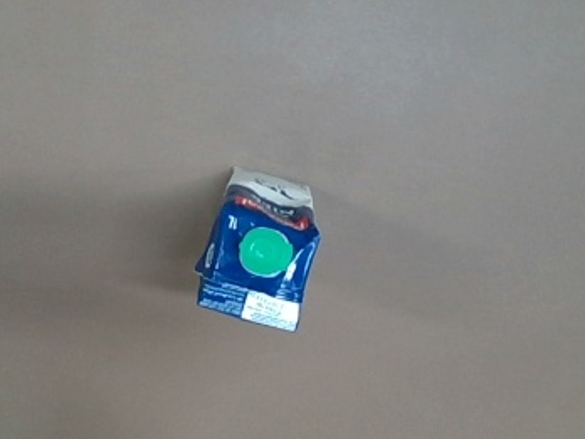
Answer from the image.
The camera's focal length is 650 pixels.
### What width must the gripper clear to close on the green cap (cm)?
Close to 3.6 centimetres.

